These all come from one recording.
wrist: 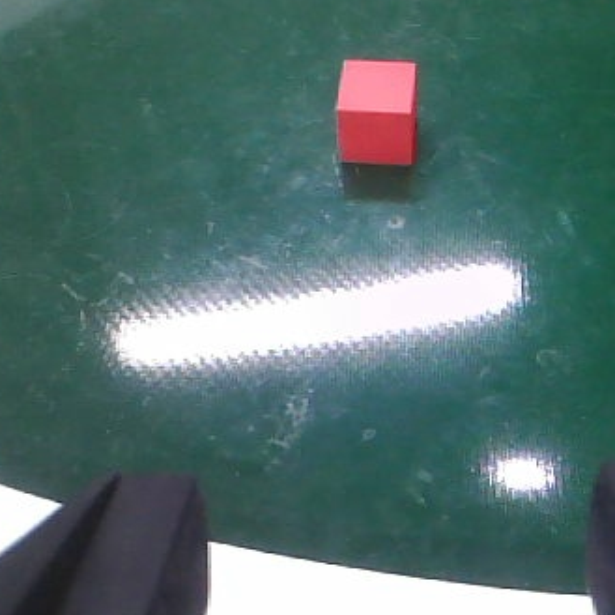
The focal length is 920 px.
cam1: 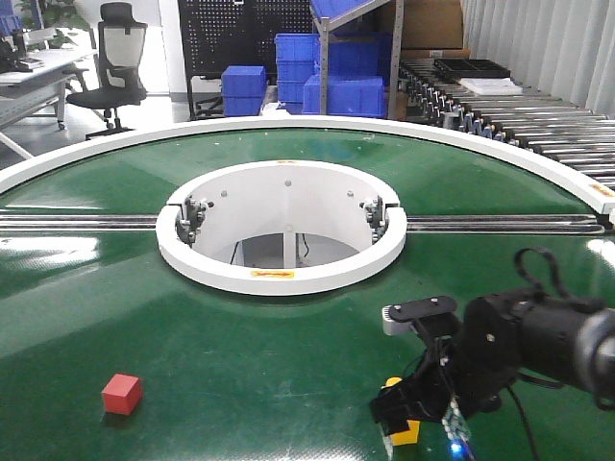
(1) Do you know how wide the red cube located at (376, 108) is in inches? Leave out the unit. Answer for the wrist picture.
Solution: 1.4
